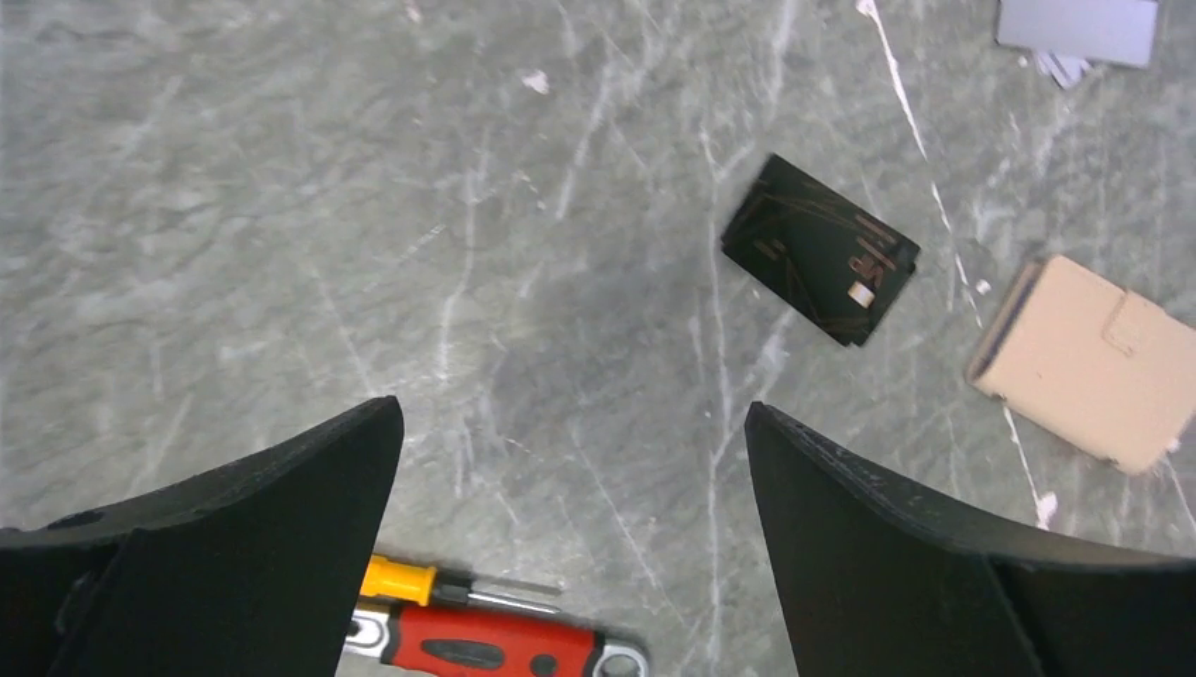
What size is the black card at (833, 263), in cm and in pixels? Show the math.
Actual size ≈ 9.5 cm
Opposite edges: (743, 203), (892, 302)
Size in pixels = √((892 - 743)² + (302 - 203)²) = 179 px
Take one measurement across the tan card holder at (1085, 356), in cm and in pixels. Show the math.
Actual size ≈ 8.2 cm
Opposite edges: (1055, 434), (1136, 293)
Size in pixels = √((1136 - 1055)² + (434 - 293)²) = 163 px
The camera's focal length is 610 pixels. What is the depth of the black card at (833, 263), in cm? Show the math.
Distance from the camera = focal length · actual size / size in pixels = 610 · 9.5 / 179 = 32.4 cm
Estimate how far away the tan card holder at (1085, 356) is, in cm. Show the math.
Distance from the camera = focal length · actual size / size in pixels = 610 · 8.2 / 163 = 30.7 cm
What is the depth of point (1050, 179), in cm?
32.6
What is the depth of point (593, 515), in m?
0.316
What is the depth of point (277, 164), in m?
0.300
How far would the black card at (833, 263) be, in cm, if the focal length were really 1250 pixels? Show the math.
Distance from the camera = focal length · actual size / size in pixels = 1250 · 9.5 / 179 = 66.3 cm
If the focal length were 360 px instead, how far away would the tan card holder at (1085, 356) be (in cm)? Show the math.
Distance from the camera = focal length · actual size / size in pixels = 360 · 8.2 / 163 = 18.1 cm
